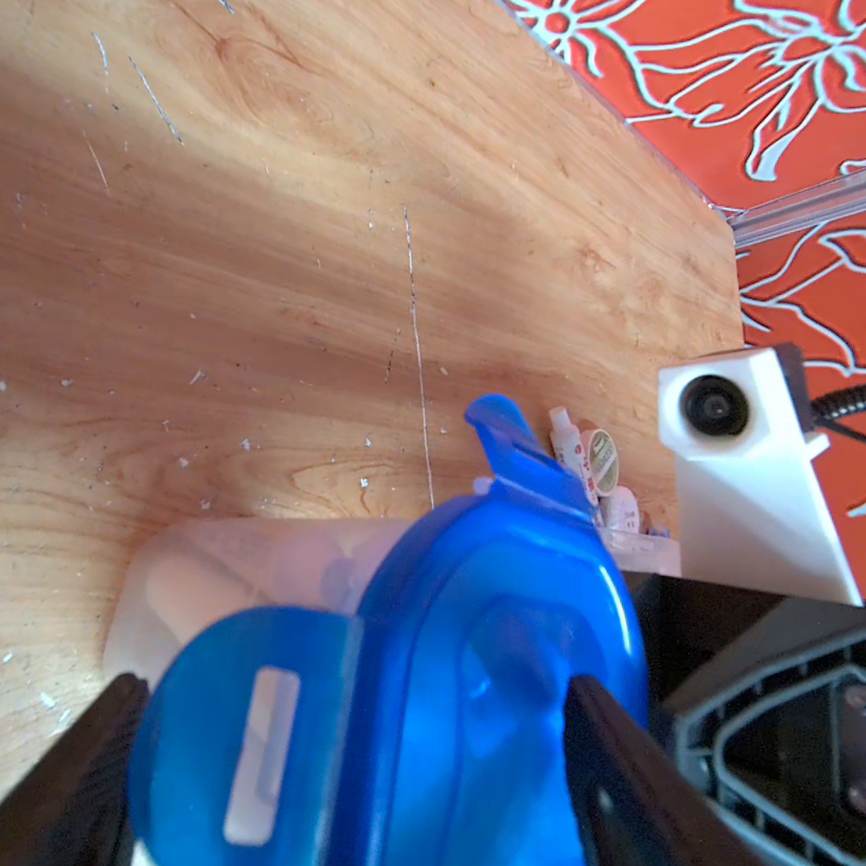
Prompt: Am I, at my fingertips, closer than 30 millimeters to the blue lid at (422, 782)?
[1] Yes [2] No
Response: 1

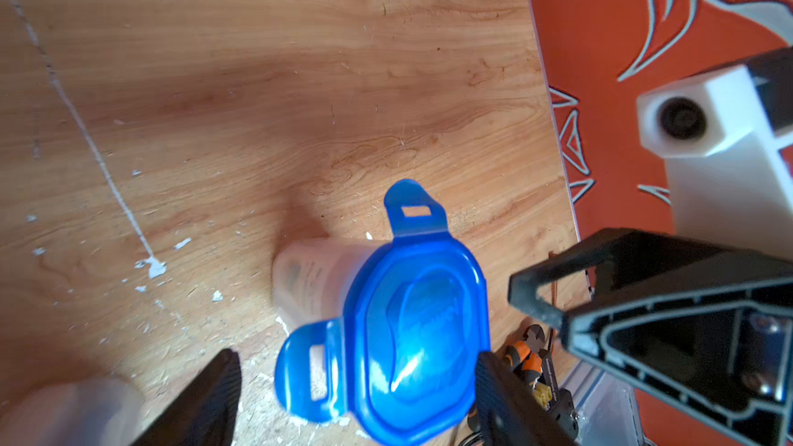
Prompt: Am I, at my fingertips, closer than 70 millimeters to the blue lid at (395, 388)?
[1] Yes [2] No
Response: 1

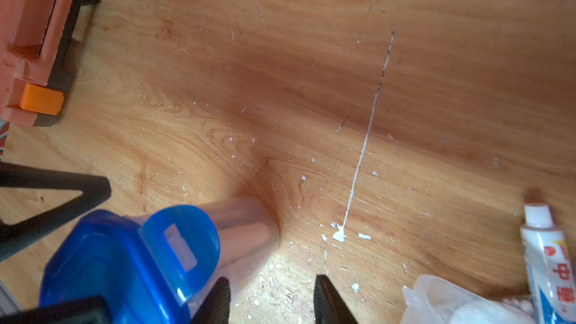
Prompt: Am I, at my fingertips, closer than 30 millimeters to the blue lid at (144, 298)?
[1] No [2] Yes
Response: 1

